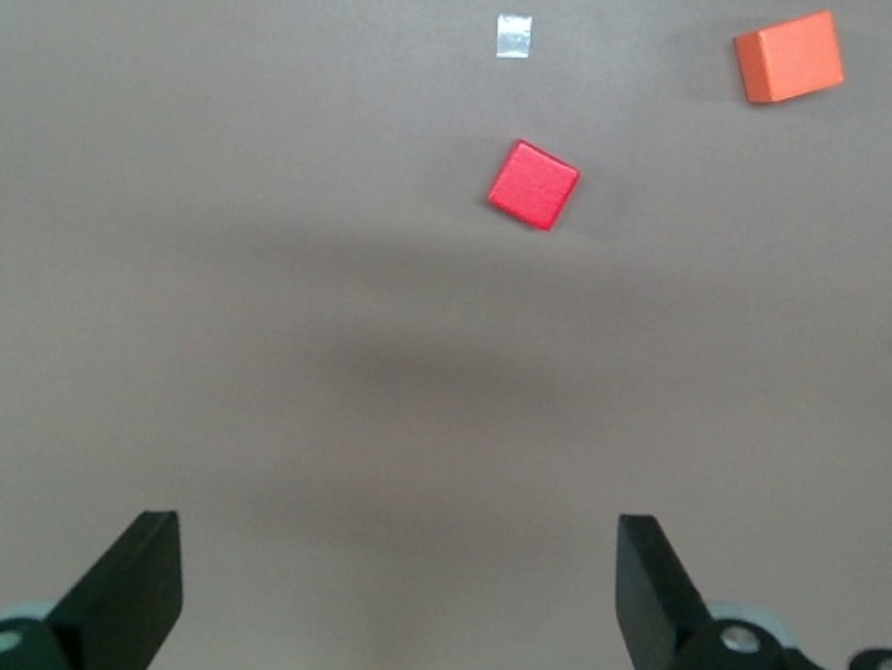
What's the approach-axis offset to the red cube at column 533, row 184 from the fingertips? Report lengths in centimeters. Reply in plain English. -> The approach-axis offset between the TCP and the red cube at column 533, row 184 is 37.4 cm.
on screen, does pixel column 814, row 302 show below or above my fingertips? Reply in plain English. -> In the image, pixel column 814, row 302 is above the fingertips.
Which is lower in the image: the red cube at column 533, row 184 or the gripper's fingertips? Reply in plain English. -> The gripper's fingertips are lower in the image.
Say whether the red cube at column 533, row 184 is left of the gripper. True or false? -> false
